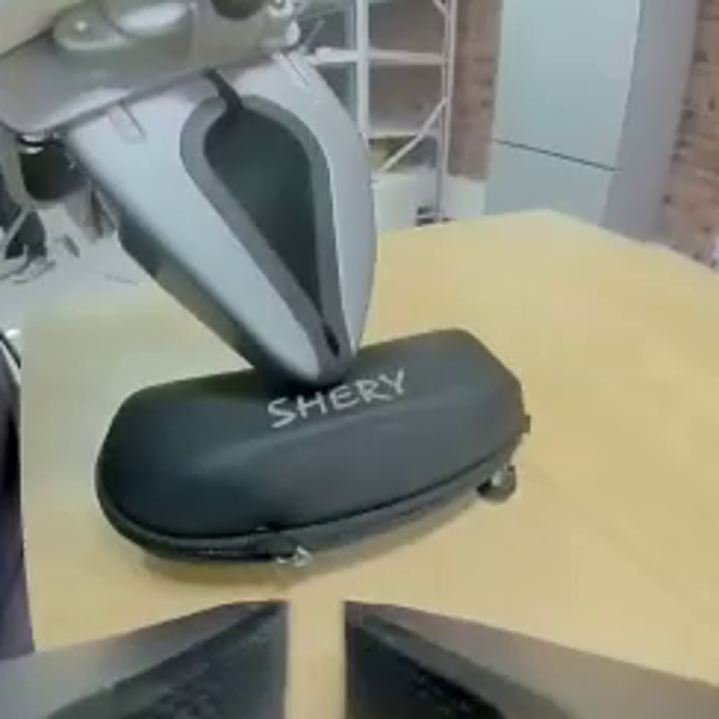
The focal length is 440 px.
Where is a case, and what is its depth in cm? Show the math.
Location: (228, 464)
Endpoints: (300, 394), (330, 547)
Apparent size = sqrt((330 - 300)**2 + (547 - 394)**2) = 156 px
Physical size ~ 4.9 cm
Depth = focal length * physical size / apparent size = 440 * 4.9 / 156 = 13.8 cm
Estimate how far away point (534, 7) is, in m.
1.119
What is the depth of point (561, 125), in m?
1.242
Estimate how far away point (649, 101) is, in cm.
109.9
